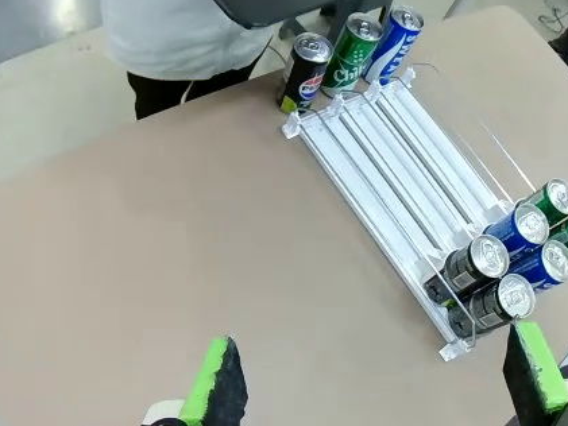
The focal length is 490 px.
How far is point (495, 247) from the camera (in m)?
0.536
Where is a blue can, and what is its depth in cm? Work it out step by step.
Pixel: (524, 229)
Edge pixels: (509, 216), (532, 249)
Span in the image = sqrt((532 - 509)^2 + (249 - 216)^2) = 40 px
Physical span ≈ 4.8 cm
Distance = focal length * physical span / span in the image = 490 * 4.8 / 40 = 58.8 cm
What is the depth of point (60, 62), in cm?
157.1
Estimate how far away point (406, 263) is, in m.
0.630
